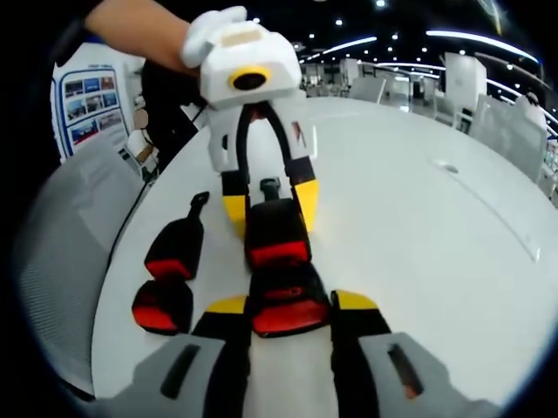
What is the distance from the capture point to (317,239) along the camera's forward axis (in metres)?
0.173

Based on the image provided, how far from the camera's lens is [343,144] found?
370mm

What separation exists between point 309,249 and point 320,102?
118.4cm

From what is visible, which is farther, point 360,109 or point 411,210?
point 360,109

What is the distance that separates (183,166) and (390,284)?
48.1 cm

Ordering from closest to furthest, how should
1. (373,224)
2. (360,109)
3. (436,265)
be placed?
(436,265), (373,224), (360,109)

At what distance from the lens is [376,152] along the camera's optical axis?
321 mm

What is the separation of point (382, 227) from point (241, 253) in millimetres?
145

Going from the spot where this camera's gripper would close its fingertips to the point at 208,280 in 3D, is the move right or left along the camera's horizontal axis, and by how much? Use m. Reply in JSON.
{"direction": "left", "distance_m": 0.073}

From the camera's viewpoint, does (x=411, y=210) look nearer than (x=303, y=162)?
No

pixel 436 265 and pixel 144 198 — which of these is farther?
pixel 144 198

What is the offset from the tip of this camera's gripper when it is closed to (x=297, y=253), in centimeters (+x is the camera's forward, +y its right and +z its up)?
(1.0, 0.6, 3.1)

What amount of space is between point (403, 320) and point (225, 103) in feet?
0.672

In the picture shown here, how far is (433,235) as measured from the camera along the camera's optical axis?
148 mm

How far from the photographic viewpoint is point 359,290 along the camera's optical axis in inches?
4.91

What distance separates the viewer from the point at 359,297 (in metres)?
0.092

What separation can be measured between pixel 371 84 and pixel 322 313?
1.589 metres

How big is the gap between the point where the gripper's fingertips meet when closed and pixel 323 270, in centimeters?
3.7

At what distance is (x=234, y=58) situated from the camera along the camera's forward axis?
79mm

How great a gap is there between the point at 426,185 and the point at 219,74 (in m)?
0.291

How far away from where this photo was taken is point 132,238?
21.0cm

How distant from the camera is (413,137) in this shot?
40.0 cm

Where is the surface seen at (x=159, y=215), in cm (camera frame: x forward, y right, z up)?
(24.6, -20.1, -0.5)

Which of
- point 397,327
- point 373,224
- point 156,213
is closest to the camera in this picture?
point 397,327

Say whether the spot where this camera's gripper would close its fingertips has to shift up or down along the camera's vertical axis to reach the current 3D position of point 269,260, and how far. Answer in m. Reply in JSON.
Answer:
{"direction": "up", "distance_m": 0.025}

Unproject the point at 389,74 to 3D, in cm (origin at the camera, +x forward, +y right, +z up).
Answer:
(364.9, 312.3, 413.8)

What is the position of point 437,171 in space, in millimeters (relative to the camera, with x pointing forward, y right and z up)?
(247, 282, 76)
